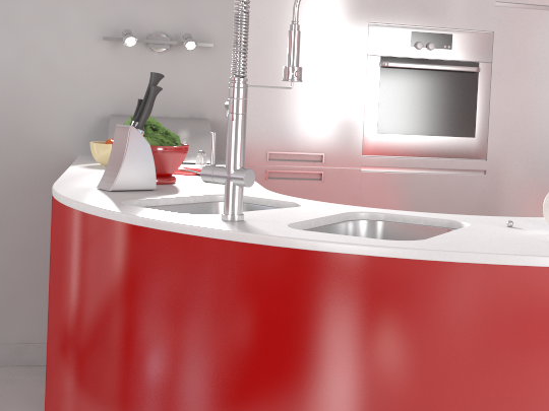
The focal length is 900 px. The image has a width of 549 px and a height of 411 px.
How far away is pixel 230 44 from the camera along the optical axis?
3879 mm

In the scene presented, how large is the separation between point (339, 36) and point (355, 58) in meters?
0.12

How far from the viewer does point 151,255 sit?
1977 millimetres

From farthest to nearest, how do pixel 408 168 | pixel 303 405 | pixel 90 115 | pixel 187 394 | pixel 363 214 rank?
pixel 408 168, pixel 90 115, pixel 363 214, pixel 187 394, pixel 303 405

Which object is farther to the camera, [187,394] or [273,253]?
[187,394]

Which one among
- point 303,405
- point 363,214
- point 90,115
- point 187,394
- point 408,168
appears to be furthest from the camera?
point 408,168

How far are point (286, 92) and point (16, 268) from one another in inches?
52.6

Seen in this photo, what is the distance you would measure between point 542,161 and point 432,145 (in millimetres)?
552

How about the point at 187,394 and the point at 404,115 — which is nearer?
the point at 187,394

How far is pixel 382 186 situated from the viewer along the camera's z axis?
406 cm

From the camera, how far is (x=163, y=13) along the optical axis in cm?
382

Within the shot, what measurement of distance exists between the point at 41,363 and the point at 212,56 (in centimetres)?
147

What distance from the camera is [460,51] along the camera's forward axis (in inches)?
159

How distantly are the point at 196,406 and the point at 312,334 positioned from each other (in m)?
0.32

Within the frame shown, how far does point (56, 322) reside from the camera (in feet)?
7.86

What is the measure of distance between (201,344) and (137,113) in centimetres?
87

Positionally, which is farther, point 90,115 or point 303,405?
point 90,115

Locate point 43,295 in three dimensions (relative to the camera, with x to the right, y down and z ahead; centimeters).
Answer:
(-95, 37, 390)

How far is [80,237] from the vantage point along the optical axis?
221 centimetres

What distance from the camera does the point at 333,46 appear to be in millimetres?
3945

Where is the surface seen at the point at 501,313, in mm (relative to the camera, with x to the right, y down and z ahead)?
(426, 203, 1674)

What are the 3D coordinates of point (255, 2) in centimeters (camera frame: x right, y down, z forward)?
(-8, -88, 387)

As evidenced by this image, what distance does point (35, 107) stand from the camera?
12.5 feet
